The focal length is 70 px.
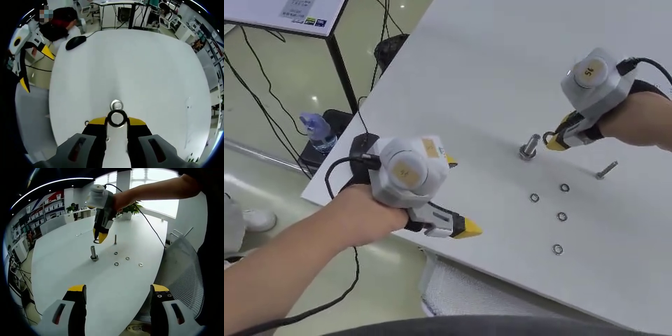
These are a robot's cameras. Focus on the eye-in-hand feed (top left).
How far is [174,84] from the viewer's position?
0.233 meters

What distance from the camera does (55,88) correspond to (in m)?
0.221

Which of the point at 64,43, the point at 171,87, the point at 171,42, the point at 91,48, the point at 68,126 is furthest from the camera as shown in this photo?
the point at 171,42

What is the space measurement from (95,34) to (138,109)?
384 millimetres

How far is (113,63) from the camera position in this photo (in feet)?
0.826

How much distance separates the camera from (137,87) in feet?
0.745

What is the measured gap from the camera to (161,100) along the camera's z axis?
8.46 inches

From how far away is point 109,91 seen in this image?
22.2 cm

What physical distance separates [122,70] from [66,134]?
30.0 cm

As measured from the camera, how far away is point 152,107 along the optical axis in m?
0.208

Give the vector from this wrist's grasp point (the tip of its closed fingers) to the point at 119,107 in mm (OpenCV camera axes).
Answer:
(9, -3, 72)

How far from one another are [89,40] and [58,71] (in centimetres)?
20.2

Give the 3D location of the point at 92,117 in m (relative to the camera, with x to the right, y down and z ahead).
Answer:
(-0.063, 0.092, 0.197)

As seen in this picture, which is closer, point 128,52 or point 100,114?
point 100,114

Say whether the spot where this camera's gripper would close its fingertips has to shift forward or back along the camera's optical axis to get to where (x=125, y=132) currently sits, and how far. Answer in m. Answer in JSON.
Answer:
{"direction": "forward", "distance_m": 0.060}

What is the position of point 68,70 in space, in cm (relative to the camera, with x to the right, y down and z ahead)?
(-17.6, -5.8, 24.2)

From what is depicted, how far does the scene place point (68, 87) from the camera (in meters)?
0.223

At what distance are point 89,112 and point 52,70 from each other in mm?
253

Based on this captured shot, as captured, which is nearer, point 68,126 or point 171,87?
point 68,126

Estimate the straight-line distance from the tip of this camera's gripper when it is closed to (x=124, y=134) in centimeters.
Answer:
10.2

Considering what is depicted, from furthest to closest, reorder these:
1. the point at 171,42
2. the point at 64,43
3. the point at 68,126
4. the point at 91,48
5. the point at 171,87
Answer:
the point at 171,42 → the point at 64,43 → the point at 91,48 → the point at 171,87 → the point at 68,126

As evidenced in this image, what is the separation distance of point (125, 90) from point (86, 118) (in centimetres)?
14.4

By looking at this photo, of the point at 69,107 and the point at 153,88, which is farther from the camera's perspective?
the point at 153,88

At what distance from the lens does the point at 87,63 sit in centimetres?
25.1

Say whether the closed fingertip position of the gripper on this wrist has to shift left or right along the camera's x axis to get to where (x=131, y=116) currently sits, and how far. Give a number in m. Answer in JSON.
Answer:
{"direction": "right", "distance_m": 0.047}

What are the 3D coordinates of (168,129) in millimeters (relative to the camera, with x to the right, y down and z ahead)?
(195, 159, 181)

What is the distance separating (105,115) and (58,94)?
18.6 cm
